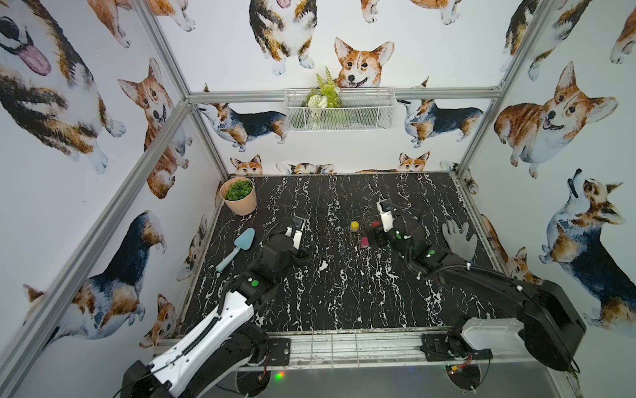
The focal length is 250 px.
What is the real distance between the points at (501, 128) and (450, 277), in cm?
74.9
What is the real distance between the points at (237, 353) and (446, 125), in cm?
111.8
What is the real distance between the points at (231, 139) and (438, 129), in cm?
93.1
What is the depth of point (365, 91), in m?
0.939
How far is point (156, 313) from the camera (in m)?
0.772
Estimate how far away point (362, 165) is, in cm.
126.4
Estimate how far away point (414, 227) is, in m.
0.613
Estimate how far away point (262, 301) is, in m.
0.549
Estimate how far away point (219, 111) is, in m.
1.005
